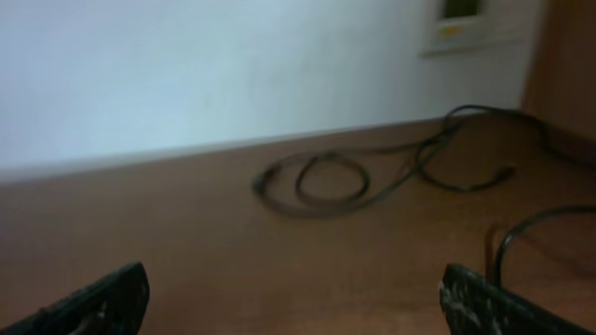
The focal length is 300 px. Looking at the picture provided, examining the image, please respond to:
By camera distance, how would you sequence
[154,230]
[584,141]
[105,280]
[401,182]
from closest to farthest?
[105,280], [154,230], [401,182], [584,141]

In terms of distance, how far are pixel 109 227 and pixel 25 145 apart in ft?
1.112

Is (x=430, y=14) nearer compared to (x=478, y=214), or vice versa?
(x=478, y=214)

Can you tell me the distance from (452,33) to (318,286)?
51.9cm

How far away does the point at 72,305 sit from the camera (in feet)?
0.215

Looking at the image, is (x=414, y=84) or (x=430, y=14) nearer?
(x=430, y=14)

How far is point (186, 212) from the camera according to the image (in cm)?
42.4

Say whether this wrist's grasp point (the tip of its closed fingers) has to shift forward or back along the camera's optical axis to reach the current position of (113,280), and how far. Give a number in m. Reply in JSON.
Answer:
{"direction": "back", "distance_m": 0.017}

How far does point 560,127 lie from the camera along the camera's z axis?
564 millimetres

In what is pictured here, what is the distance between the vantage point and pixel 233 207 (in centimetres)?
42.6

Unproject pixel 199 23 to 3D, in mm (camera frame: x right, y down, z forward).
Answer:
(-163, -244, 511)

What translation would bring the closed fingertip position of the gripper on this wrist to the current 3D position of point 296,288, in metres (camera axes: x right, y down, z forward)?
(0.001, 0.085, 0.203)

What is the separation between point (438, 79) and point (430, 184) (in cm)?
28.5

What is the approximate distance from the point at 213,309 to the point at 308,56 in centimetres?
44.9

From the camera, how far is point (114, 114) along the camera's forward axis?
0.568 meters

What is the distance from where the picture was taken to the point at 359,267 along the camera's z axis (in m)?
0.313

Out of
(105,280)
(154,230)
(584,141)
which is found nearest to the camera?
(105,280)

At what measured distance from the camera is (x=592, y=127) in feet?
1.698

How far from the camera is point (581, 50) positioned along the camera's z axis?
526 mm

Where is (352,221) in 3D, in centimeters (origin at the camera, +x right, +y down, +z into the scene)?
(7.1, 6.8, 37.8)

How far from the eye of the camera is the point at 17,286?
32.9 centimetres

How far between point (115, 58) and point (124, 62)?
0.048ft

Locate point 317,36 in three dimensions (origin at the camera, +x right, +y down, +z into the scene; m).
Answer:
(0.039, -0.235, 0.545)

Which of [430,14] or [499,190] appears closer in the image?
[499,190]

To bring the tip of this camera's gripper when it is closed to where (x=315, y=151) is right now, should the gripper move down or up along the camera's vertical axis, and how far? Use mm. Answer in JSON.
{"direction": "up", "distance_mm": 64}

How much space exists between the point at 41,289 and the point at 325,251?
0.309 meters

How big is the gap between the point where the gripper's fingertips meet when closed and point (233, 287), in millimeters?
236
